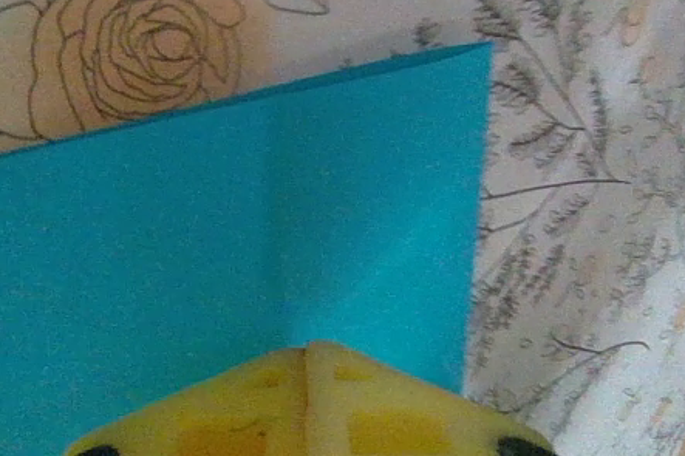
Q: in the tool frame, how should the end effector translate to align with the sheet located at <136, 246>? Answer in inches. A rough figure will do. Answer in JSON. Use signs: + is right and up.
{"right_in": -1, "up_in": 1}
